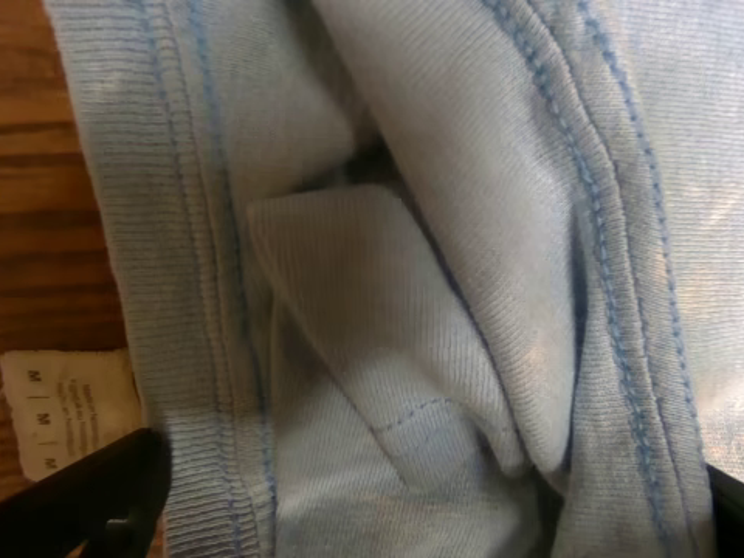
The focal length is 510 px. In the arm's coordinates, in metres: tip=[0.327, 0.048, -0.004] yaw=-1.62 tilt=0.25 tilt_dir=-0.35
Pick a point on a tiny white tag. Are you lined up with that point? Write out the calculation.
Tiny white tag: pixel (68, 389)
Going straight down, the gripper lands at: (398, 457)
Error right in the picture ≈ -0.061 m
Error up in the picture ≈ 0.014 m
Picture right, in the arm's axes = (cos(yaw), sin(yaw)) = (cos(-1.62), sin(-1.62)) = (-0.049, -0.999)
Picture up, in the arm's axes = (-sin(yaw), cos(yaw)) = (0.999, -0.049)
Move = error right × picture right + error up × picture up = -0.061 × (-0.049, -0.999) + 0.014 × (0.999, -0.049) = (0.017, 0.060) m
Target = tip + move = (0.327, 0.048) + (0.017, 0.060) = (0.344, 0.108) m
Length of the move = √(0.017² + 0.060²) = 0.062 m
Lined up (within 0.02 m)? 0.062 ≥ 0.02, so no
